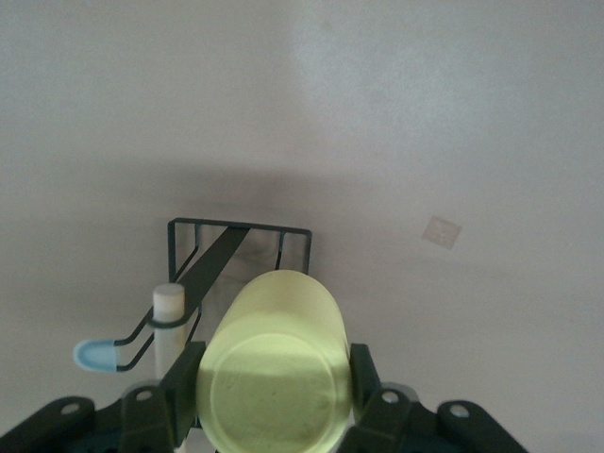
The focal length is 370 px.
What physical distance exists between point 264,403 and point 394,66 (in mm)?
268

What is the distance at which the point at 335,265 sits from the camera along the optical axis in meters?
0.340

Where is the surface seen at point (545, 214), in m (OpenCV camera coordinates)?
(0.212, -0.012, 0.319)

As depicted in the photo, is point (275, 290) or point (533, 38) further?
point (533, 38)

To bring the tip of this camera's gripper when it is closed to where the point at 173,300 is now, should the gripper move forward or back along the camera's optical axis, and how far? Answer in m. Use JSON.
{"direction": "forward", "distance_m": 0.034}

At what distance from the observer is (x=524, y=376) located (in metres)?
0.359

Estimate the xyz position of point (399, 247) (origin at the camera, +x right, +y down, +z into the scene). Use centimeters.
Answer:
(8.7, 1.8, 33.3)

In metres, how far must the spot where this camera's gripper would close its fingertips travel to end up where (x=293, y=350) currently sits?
0.037

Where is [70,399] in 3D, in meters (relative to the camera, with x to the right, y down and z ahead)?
(-0.068, 0.050, 0.105)

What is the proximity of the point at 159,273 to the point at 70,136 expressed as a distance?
0.145 m

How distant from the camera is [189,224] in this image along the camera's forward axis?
0.335 metres

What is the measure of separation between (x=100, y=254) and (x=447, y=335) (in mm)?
344

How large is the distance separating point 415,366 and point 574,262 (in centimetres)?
17.5

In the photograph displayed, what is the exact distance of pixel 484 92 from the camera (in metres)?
0.296

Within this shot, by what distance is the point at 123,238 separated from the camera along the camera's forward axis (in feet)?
1.124

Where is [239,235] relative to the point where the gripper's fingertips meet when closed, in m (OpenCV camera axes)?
(-0.046, -0.053, 0.153)

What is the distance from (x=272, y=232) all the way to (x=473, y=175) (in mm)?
183

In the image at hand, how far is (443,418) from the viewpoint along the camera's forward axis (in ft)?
0.337

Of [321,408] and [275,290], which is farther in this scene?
[275,290]

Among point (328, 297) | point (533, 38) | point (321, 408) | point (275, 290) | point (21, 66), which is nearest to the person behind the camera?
point (321, 408)

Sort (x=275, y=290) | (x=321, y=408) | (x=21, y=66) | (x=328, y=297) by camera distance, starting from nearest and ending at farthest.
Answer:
1. (x=321, y=408)
2. (x=275, y=290)
3. (x=328, y=297)
4. (x=21, y=66)

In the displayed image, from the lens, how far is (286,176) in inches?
12.63

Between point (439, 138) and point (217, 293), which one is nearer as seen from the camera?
point (439, 138)

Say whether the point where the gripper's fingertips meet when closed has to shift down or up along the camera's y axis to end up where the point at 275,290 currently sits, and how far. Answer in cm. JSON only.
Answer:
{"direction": "up", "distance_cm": 3.2}

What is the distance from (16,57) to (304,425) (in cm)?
36.8

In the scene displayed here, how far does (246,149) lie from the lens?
316 millimetres

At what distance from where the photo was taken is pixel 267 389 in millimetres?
131
